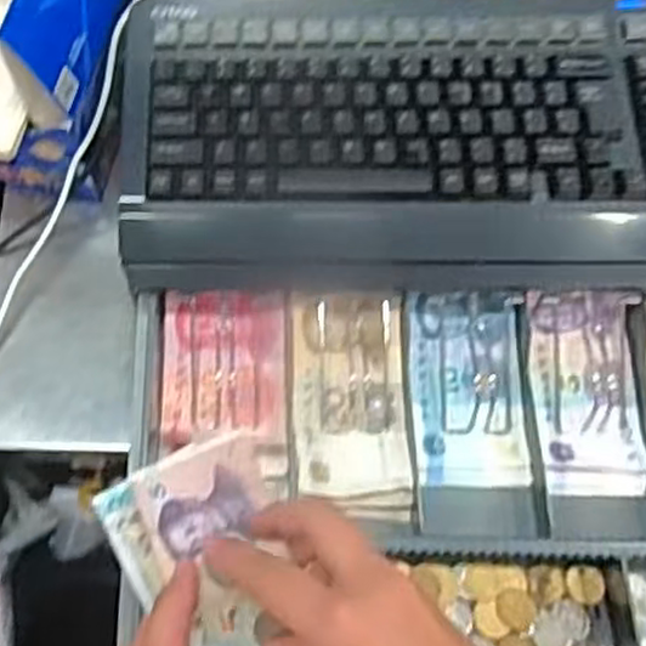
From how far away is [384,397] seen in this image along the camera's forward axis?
0.538m

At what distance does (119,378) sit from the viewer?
57.7 cm

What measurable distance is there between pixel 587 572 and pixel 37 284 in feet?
1.302

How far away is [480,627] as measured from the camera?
49.9cm

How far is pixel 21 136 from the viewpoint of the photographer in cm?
51.5

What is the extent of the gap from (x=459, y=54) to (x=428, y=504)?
27.4 centimetres

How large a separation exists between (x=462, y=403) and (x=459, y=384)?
0.012m

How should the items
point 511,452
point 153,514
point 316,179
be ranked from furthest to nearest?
point 511,452, point 316,179, point 153,514

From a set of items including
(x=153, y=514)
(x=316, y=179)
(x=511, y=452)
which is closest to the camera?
(x=153, y=514)

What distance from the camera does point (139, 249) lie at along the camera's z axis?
496mm

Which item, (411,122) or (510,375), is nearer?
(411,122)

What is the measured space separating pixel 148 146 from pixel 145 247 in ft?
0.203

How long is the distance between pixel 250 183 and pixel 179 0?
0.140 m

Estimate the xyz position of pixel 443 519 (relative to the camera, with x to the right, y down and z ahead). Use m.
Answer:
(0.068, 0.112, 0.531)

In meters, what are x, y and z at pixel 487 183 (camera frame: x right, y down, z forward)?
(0.095, -0.083, 0.502)

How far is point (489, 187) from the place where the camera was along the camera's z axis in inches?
19.77

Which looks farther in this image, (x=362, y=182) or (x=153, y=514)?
(x=362, y=182)

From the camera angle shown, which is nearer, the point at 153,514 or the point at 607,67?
the point at 153,514

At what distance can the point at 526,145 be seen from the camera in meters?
0.508

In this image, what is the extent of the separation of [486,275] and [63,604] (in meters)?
0.535

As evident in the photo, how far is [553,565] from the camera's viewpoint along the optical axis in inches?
20.22

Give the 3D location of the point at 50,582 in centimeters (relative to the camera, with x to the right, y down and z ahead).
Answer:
(-26.0, 24.3, 80.8)

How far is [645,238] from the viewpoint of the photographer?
1.687 ft
